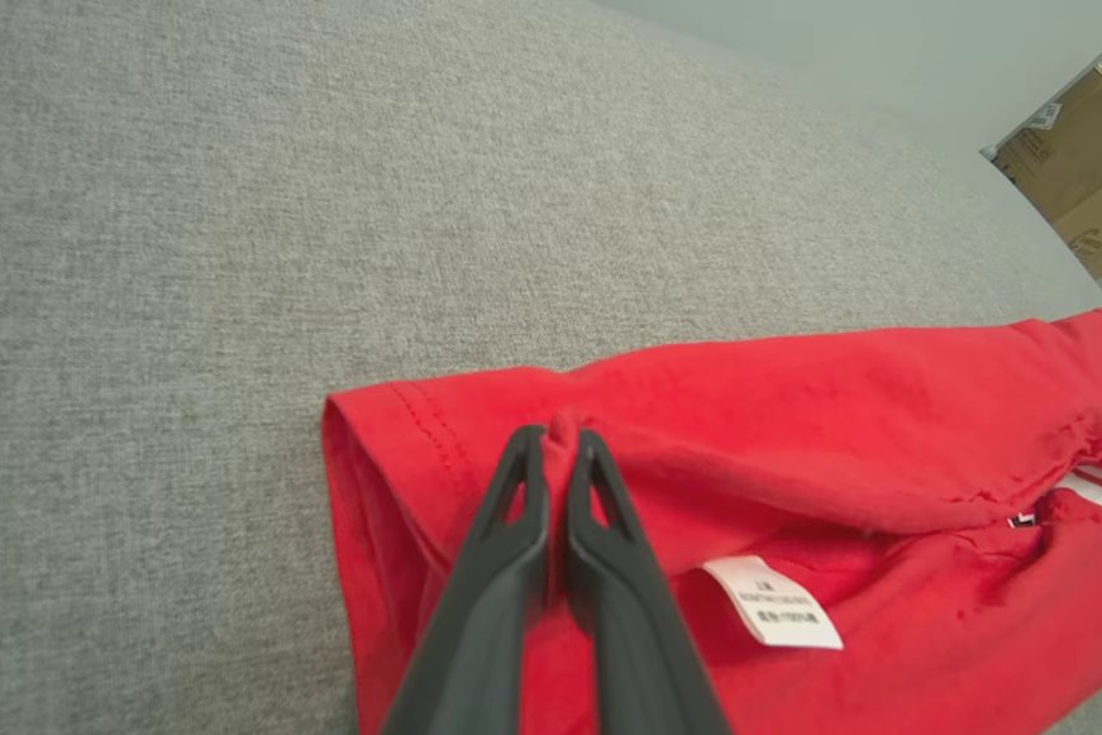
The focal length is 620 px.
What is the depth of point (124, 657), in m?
0.102
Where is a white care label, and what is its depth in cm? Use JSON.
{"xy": [782, 614], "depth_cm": 13.6}
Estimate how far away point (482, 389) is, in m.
0.145
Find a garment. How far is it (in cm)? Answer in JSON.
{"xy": [844, 456], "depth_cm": 18.2}
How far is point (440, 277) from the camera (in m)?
0.166
